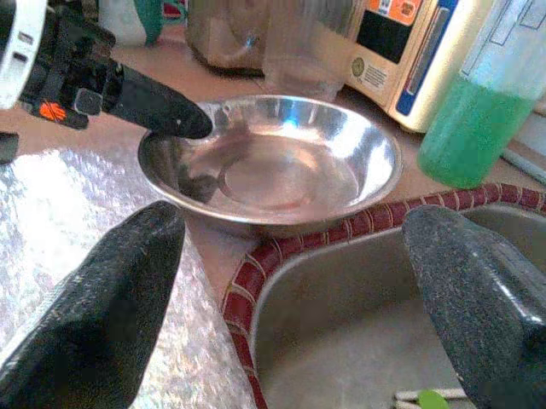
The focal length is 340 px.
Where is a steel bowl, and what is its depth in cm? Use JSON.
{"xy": [287, 165], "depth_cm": 26.5}
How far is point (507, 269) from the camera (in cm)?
6.4
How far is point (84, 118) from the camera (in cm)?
19.3
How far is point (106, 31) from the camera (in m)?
0.184
